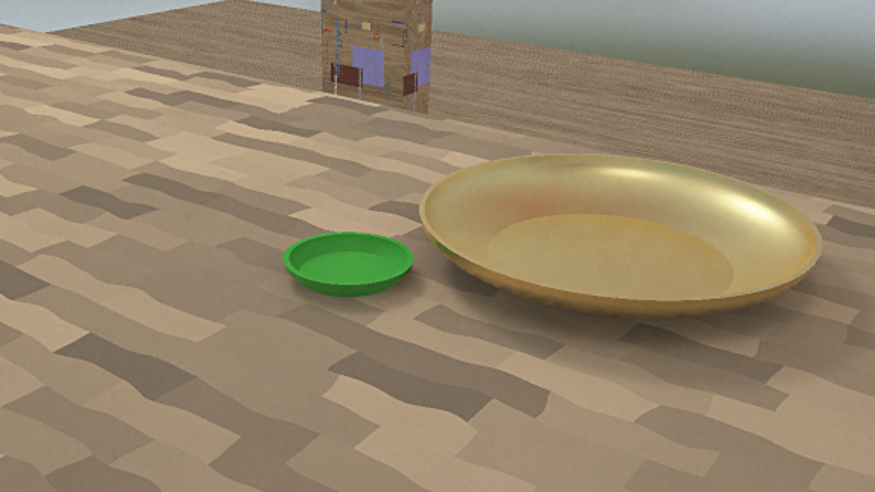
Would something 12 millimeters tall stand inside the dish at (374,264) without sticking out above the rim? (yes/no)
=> no
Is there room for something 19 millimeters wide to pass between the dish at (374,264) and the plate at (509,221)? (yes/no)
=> no
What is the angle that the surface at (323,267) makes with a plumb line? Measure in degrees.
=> 90 degrees
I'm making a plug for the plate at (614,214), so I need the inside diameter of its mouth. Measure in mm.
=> 174 millimeters
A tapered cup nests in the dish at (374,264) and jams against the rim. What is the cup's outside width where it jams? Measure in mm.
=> 53 millimeters
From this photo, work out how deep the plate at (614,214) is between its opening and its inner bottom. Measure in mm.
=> 22 millimeters
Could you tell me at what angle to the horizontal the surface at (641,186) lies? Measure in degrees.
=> 34 degrees
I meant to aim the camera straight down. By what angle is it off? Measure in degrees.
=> 67 degrees
